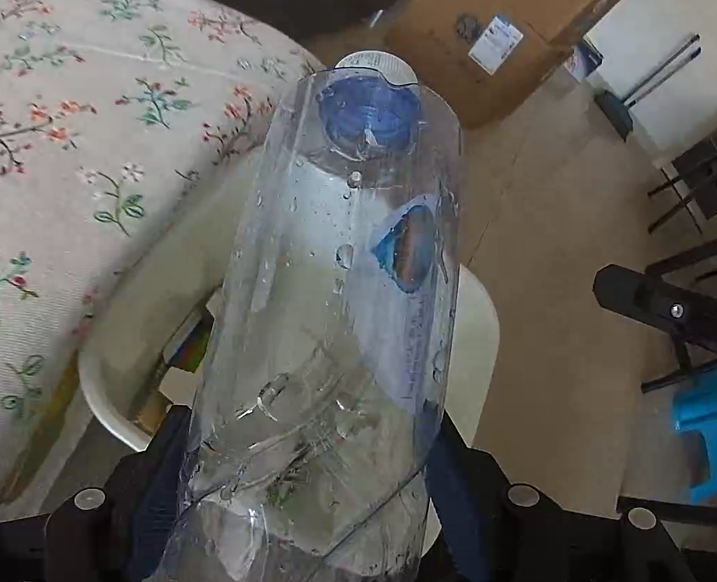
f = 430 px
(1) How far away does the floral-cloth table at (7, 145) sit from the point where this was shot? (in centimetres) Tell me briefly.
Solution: I'd say 14.2 cm.
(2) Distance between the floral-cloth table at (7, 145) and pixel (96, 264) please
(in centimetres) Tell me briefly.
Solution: They're about 8.3 cm apart.
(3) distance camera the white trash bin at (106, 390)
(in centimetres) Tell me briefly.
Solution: The camera is 14.3 cm from the white trash bin at (106, 390).
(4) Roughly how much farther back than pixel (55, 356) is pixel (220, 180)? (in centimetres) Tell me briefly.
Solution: By about 8.8 cm.
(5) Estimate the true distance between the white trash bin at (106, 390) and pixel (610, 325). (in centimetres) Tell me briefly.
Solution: approx 114.2 cm
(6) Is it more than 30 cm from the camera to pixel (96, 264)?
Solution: no
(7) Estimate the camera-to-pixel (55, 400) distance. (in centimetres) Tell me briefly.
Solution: It's roughly 14.0 cm from the lens.
